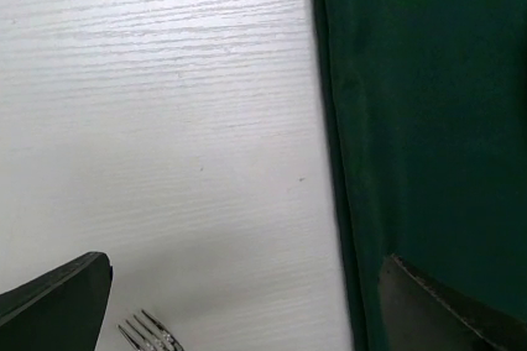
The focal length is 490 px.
<question>Please report the left/right offset of the fork at (149, 336) from the gripper. (in centimeters)</question>
<answer>6.1 cm to the left.</answer>
<question>Still short of the fork at (149, 336) after the jaws advance 2 cm straight ahead? Write 1 for yes and 0 for no.</question>
<answer>1</answer>
